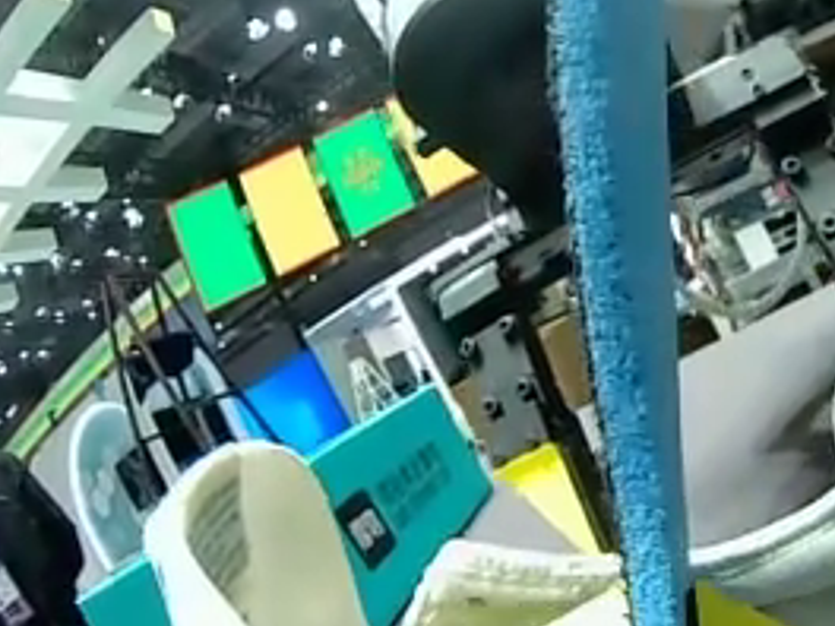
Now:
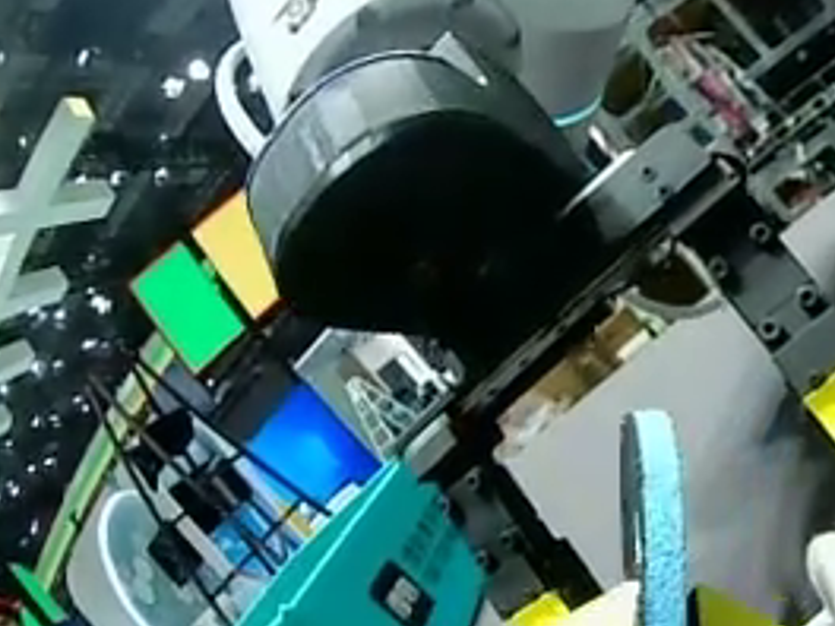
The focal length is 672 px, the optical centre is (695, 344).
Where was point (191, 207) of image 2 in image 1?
[244, 150]
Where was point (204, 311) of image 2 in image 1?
[231, 254]
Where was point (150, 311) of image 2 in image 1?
[179, 239]
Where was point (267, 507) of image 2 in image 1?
hidden
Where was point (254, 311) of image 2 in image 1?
[279, 268]
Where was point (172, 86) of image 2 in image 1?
[256, 28]
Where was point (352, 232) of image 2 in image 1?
[480, 24]
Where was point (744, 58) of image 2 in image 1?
hidden
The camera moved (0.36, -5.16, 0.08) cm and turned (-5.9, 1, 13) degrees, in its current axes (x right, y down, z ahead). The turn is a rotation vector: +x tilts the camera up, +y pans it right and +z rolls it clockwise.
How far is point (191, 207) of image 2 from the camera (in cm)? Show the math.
Match in image 1: (244, 150)
Lens distortion: too large to triangulate
Estimated depth ≈ 532.5 cm
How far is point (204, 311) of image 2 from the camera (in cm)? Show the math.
Match in image 1: (231, 254)
Lens distortion: too large to triangulate
Estimated depth ≈ 541.1 cm
